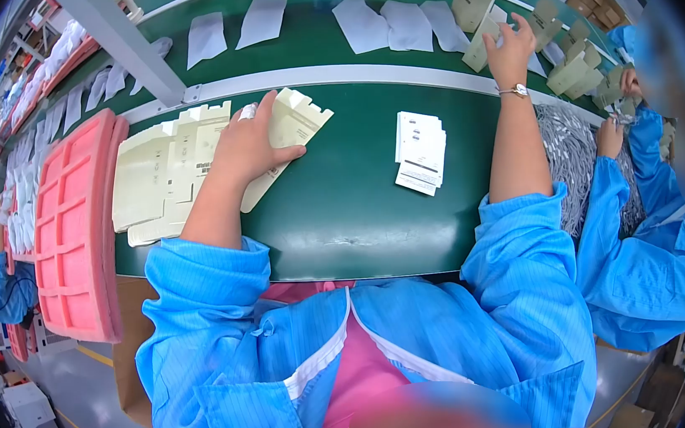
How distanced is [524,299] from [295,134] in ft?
1.147

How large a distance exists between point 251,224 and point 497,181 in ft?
1.143

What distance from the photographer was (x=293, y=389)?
146mm

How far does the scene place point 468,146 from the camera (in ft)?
1.162

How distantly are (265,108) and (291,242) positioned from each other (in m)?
0.183

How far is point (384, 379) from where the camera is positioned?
19.8cm

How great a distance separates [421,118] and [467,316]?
27.7cm

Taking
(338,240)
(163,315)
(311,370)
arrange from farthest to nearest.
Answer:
(338,240) > (163,315) > (311,370)

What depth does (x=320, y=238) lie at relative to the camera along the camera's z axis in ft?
1.108

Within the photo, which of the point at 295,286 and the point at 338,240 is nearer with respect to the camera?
the point at 338,240

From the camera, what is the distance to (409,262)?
0.338 meters

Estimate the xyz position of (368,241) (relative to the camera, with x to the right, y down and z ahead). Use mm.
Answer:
(34, 35, 337)

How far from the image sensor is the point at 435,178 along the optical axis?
337 mm

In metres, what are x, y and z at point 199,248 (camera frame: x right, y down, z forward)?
(-0.154, 0.035, 0.247)

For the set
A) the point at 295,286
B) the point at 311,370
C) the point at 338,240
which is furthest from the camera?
the point at 295,286

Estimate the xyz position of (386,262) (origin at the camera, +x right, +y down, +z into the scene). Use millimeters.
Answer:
(59, 64, 338)

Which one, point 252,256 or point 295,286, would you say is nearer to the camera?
point 252,256

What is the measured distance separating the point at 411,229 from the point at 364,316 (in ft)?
0.450

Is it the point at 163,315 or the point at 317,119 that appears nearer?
the point at 163,315

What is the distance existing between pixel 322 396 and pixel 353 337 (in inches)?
3.79

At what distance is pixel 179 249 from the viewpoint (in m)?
0.250

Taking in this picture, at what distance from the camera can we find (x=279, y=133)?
0.359 metres

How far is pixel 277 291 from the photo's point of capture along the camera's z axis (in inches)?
18.71
